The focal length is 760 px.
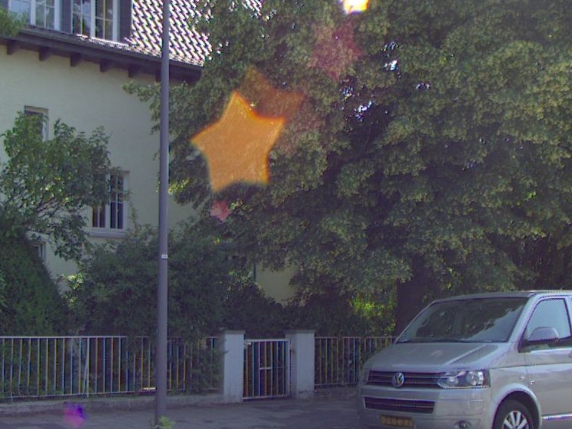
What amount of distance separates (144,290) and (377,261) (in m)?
3.81

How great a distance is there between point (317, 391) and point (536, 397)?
17.4 ft

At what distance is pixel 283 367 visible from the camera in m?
13.6

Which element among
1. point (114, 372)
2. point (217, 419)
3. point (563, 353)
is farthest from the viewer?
point (114, 372)

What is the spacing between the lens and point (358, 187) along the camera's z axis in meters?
13.8

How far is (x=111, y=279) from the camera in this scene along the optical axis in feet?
37.5

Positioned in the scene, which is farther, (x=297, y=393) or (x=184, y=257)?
(x=297, y=393)

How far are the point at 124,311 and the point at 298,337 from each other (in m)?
3.54

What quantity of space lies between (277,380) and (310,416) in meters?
3.35

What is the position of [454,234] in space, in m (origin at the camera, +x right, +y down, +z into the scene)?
(2.52, 0.34, 12.32)

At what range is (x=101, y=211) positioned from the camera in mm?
17947

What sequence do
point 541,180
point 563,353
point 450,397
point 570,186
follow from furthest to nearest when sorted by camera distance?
point 570,186, point 541,180, point 563,353, point 450,397

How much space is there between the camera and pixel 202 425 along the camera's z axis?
9661 mm

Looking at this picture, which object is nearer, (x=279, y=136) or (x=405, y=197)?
(x=279, y=136)

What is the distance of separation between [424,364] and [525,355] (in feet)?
3.91

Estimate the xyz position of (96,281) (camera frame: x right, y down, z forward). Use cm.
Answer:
(-296, 99, 1159)

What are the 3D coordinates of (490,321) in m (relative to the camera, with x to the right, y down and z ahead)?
(2.68, 1.40, 10.70)

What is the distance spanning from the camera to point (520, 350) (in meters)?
9.14

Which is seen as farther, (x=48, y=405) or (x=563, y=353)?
(x=48, y=405)

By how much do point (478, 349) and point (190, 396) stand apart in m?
5.03

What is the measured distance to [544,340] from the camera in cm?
940

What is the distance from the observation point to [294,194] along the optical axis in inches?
578

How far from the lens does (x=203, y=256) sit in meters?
12.3
